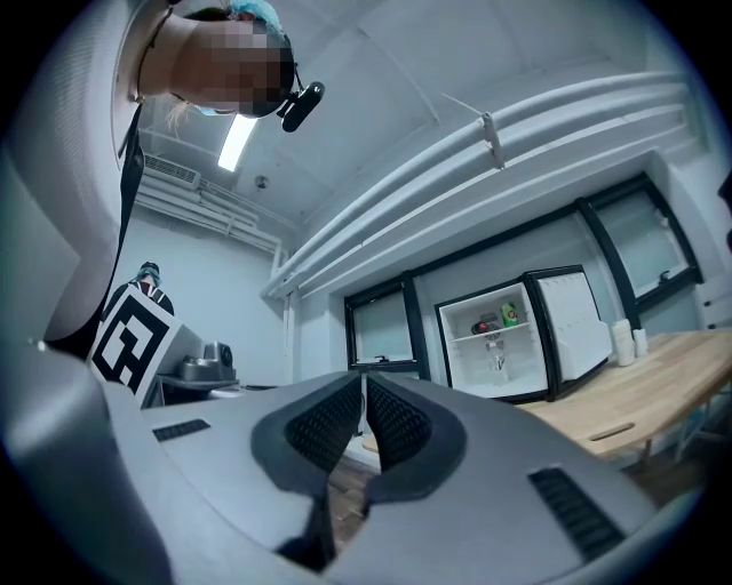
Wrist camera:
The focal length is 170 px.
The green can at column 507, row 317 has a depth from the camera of sixty-two centimetres.
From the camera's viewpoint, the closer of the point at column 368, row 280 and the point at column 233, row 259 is the point at column 368, row 280.
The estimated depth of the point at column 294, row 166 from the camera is one hundred eighty-four centimetres.
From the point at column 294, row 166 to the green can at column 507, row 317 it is two hundred fifty-nine centimetres.
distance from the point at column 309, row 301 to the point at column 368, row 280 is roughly one hundred centimetres
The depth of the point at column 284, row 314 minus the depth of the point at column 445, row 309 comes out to one hundred fifty-nine centimetres.
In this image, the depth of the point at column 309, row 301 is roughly two hundred thirty-three centimetres.
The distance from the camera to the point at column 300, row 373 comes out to two hundred two centimetres.
